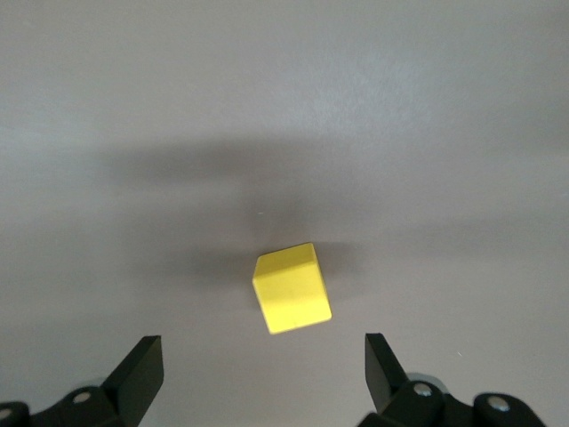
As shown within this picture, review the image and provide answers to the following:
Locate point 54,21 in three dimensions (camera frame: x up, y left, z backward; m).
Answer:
(0.145, 0.174, -0.256)

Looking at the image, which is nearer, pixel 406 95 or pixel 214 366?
pixel 406 95

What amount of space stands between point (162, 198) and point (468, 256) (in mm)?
264

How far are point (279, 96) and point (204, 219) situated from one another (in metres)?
0.117

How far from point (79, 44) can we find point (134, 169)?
0.100 metres

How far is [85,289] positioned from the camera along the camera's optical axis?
308 millimetres

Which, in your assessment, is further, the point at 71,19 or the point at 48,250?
the point at 48,250

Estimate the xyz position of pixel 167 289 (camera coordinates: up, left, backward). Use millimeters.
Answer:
(-67, 106, -307)

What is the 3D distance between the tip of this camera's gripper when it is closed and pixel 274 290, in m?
0.083

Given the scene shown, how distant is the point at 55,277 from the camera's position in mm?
306

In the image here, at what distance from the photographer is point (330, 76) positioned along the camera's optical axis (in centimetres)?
26.1

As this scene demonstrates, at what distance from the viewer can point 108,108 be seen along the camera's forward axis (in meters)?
0.270

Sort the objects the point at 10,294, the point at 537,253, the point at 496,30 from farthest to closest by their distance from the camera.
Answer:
the point at 10,294, the point at 537,253, the point at 496,30

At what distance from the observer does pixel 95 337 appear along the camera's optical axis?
320mm

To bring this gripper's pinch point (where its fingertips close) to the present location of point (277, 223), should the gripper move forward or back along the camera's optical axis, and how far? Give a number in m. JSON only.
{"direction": "forward", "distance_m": 0.126}

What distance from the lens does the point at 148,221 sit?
0.958 feet

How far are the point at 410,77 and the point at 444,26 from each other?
0.042 meters

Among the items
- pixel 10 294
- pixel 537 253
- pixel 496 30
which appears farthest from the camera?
pixel 10 294

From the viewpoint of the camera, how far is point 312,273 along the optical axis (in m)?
0.243

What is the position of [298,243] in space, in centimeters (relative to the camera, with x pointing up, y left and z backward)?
(-2.4, -1.0, -29.4)

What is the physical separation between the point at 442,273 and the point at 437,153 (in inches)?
4.08

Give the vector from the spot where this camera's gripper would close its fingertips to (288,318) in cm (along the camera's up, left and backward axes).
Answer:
(-1.6, -1.2, -8.7)

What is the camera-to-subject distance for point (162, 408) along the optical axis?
1.108 ft

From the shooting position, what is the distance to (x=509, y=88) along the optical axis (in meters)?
0.259

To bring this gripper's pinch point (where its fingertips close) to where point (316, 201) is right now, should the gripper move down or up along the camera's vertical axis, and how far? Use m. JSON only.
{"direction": "up", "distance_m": 0.071}

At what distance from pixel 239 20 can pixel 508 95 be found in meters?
0.211
